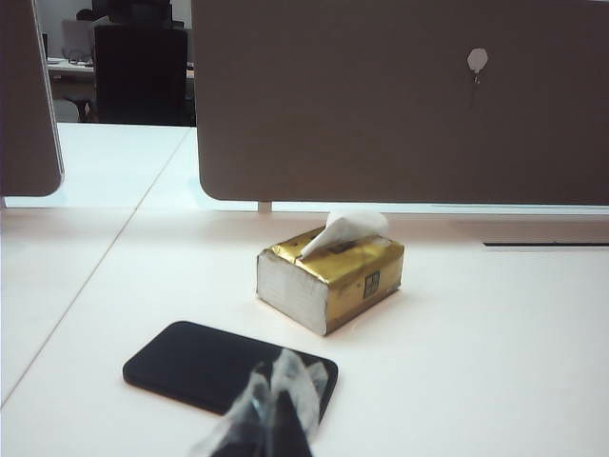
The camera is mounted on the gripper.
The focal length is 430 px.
**If this photo were mirrored horizontally, which would appear on the left, the tissue pack or the black phone? Return JSON.**
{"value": "the tissue pack"}

**If a crop box centered on the black phone were slid until it was centered on the tissue pack, would it slide left or right? Return JSON.**
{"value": "right"}

**After applying np.flipud to the image, which would appear higher, the black phone or the tissue pack? Return JSON.**
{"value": "the black phone"}

